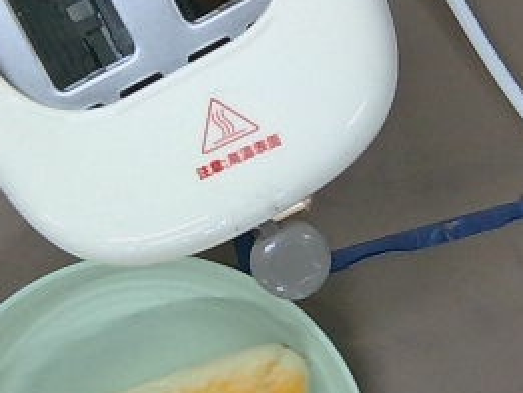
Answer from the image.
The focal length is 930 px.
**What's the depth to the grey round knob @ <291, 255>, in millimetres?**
about 286 mm

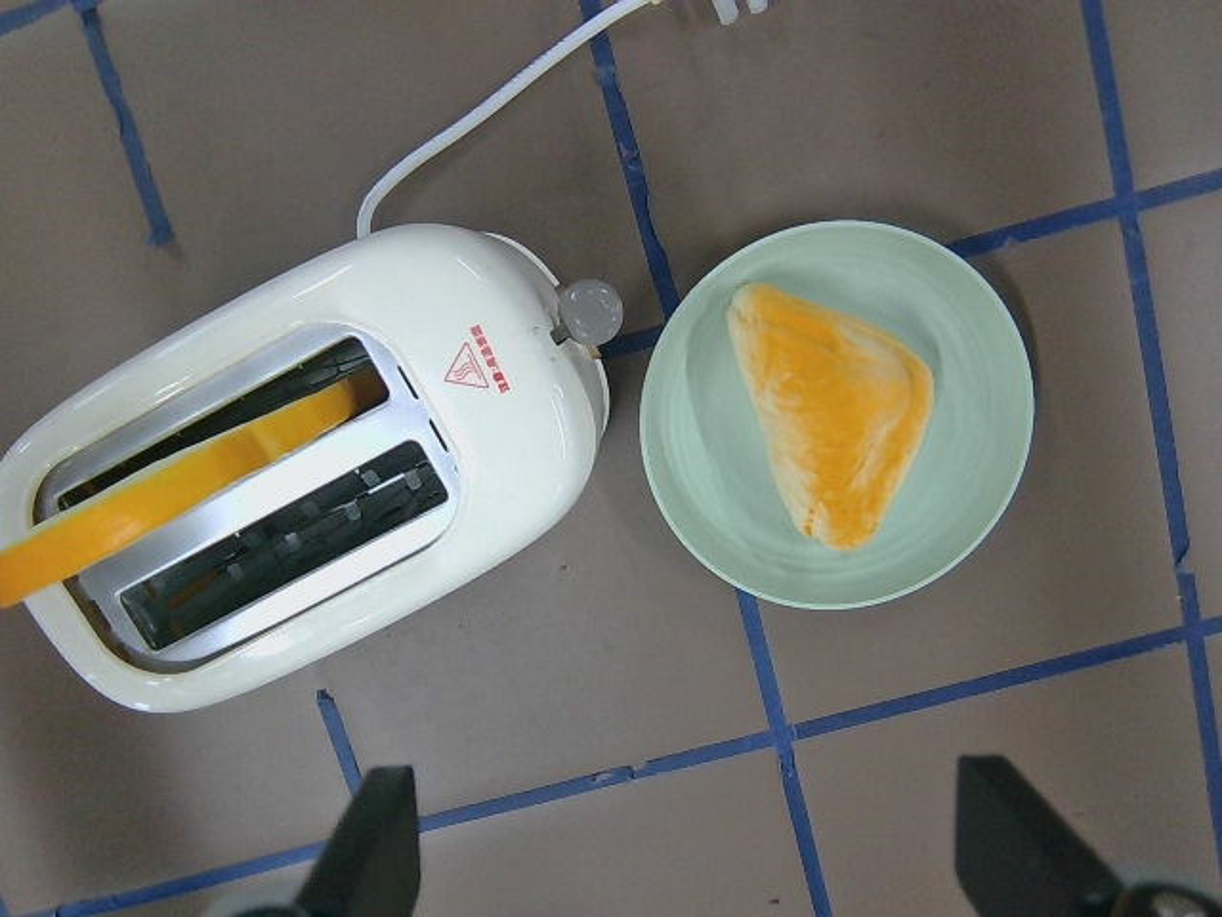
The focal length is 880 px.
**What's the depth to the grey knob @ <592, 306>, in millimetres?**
about 326 mm

